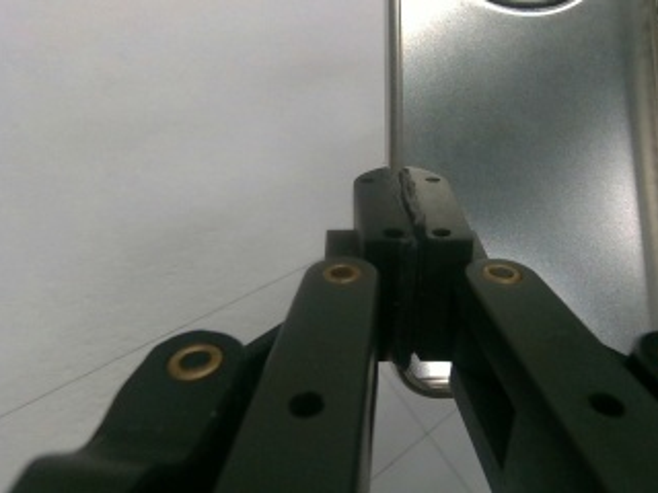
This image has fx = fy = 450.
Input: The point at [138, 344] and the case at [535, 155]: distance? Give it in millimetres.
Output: 168 millimetres.
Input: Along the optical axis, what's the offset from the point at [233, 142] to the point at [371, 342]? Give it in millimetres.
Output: -195 millimetres.
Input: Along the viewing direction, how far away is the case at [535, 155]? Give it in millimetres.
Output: 146 millimetres.
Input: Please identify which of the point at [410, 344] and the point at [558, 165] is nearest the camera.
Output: The point at [410, 344].
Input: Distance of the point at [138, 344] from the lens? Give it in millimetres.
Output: 187 millimetres.
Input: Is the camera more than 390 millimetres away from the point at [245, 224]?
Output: No.
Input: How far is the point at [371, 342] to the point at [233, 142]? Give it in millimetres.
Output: 217 millimetres.
